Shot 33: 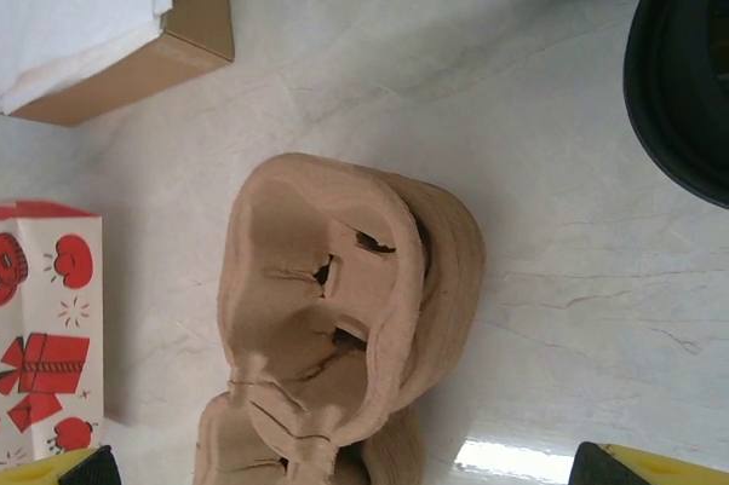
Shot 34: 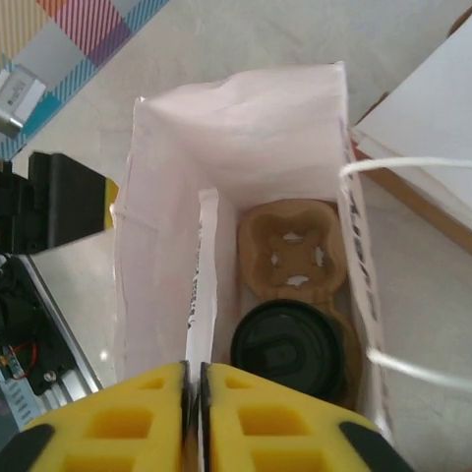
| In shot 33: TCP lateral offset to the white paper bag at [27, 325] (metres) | left by 0.240 |
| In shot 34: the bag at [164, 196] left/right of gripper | left |
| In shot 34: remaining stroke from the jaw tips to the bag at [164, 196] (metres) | 0.174 |
